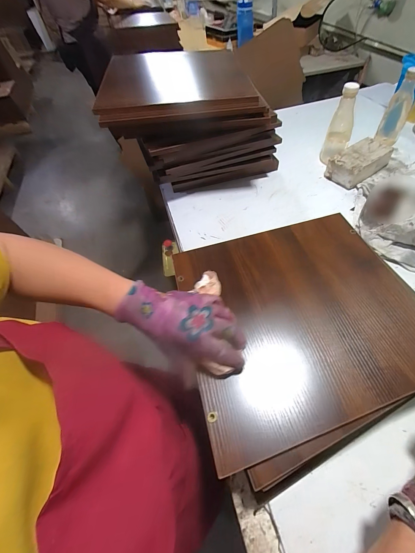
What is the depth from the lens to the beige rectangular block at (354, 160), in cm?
79.5
